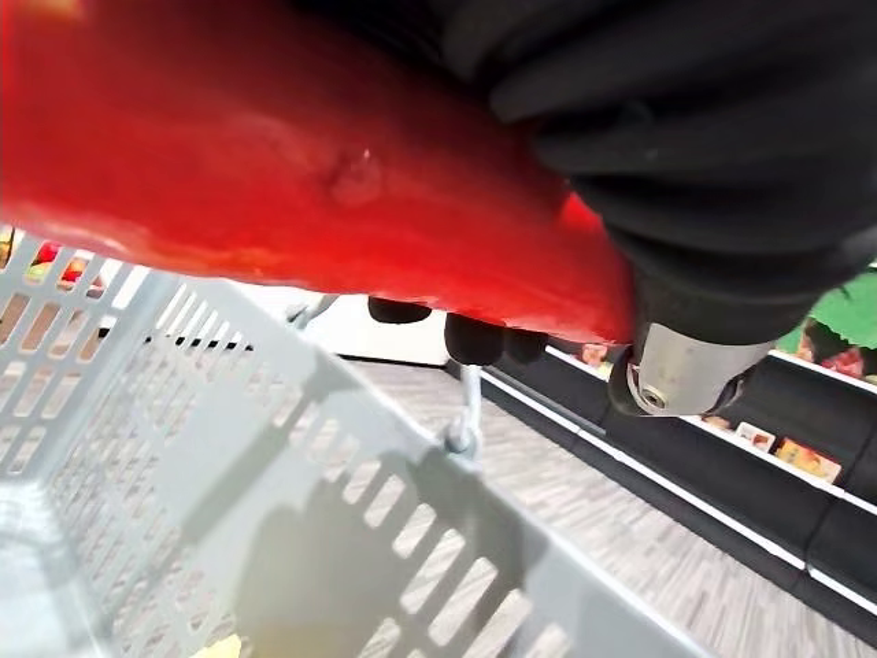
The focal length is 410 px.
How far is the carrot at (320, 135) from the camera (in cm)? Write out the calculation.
Real size ~ 4.3 cm
Edges: (296, 285), (338, 33)
Apparent size = sqrt((338 - 296)**2 + (285 - 33)**2) = 255 px
Depth = focal length * real size / apparent size = 410 * 4.3 / 255 = 6.9 cm
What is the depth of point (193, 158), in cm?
6.4
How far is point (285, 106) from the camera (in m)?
0.06
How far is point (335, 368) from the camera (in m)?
0.18
